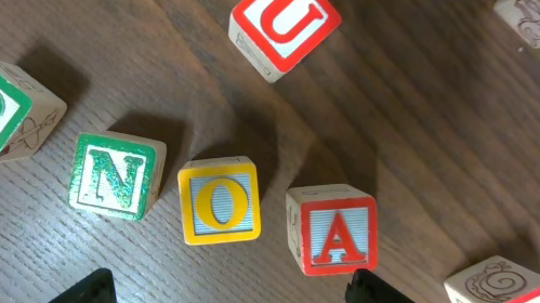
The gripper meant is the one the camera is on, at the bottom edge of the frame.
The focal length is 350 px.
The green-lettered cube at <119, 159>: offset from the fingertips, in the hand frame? 0.040 m to the left, 0.017 m up, 0.047 m forward
